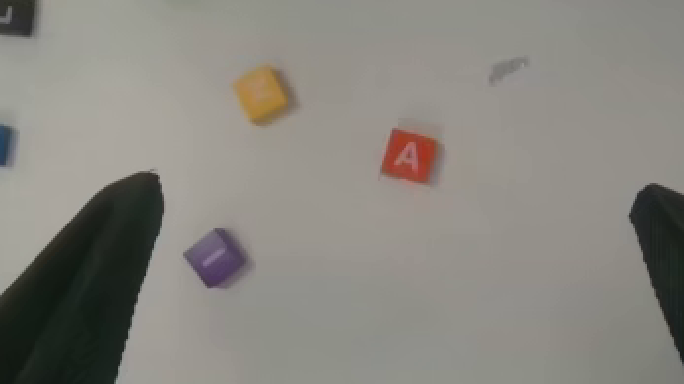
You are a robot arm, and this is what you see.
Input: Along the viewing direction, how far away is the spot at 129,383?
A) 204 millimetres
B) 93 millimetres
C) 448 millimetres
D) 42 millimetres
Output: C)
Input: What is the distance between the spot at 604,215 and the spot at 288,367, measured point to point?
A) 158 millimetres
B) 236 millimetres
C) 71 millimetres
D) 106 millimetres
Output: B)
Input: the camera and the spot at 16,18 more than 200 millimetres apart?
A) Yes
B) No
Output: A)
Input: What's the spatial distance between the spot at 474,245 and the spot at 148,99?
A) 126 millimetres
B) 251 millimetres
Output: B)
Input: Depth reading at the spot at 474,245?
A) 284 millimetres
B) 187 millimetres
C) 430 millimetres
Output: C)
Input: Give me the depth of the spot at 148,99.
A) 148 millimetres
B) 262 millimetres
C) 462 millimetres
Output: C)
Input: How far does the camera sit from the spot at 119,87?
A) 465 millimetres
B) 934 millimetres
Output: A)
